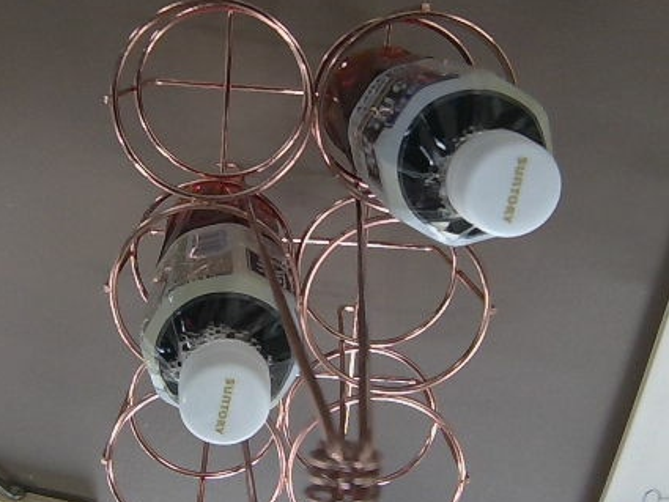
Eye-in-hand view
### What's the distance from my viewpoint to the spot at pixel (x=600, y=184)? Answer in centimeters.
About 45.5cm from the camera.

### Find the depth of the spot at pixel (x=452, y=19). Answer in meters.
I'd estimate 0.417m.

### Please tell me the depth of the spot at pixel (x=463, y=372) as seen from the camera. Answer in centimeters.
It's 50.1cm away.

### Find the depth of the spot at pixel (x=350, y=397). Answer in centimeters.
About 49.5cm from the camera.

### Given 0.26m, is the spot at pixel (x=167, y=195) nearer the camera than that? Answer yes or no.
no

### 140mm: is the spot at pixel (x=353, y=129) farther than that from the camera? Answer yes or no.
yes

